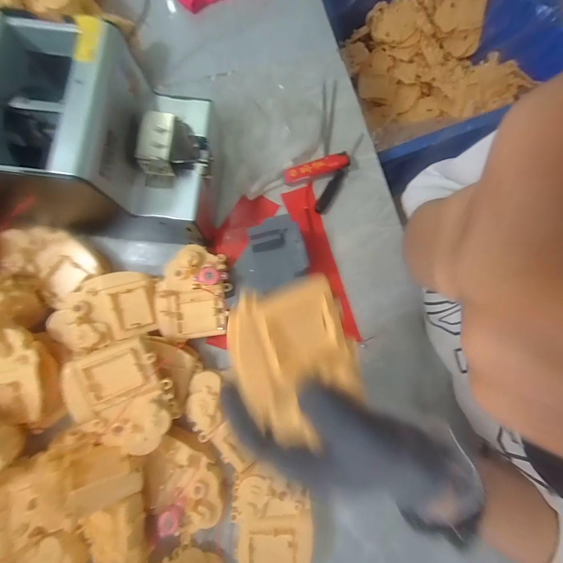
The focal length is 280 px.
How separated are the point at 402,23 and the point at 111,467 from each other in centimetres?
88.7

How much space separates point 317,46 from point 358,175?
0.659 feet

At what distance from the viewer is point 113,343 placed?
28.6 cm

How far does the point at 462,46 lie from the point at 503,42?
77mm

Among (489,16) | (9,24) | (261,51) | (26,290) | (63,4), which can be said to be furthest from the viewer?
(489,16)

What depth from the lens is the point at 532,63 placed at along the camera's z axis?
0.536m

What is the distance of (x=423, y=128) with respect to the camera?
60.3 centimetres

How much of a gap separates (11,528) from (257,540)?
210 mm

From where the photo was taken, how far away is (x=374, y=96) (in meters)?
0.637

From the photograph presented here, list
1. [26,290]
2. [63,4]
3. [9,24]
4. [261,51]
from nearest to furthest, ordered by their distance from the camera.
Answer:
[9,24] → [26,290] → [63,4] → [261,51]

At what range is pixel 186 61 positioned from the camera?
36.9cm

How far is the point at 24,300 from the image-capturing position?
271mm

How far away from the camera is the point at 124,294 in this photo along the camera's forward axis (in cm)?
29.0

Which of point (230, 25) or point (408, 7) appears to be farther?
point (408, 7)

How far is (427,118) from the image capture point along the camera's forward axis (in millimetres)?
593

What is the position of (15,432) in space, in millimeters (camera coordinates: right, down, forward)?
(-218, 124, 232)

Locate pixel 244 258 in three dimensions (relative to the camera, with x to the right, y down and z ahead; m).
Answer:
(-0.042, -0.026, 0.323)

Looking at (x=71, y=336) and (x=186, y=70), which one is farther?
(x=186, y=70)

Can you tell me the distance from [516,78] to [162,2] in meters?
0.626

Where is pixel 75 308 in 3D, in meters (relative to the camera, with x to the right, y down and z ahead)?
(-0.203, 0.026, 0.280)

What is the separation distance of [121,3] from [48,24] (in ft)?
0.823

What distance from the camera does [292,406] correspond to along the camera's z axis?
0.158 m

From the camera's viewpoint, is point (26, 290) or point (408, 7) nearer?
point (26, 290)
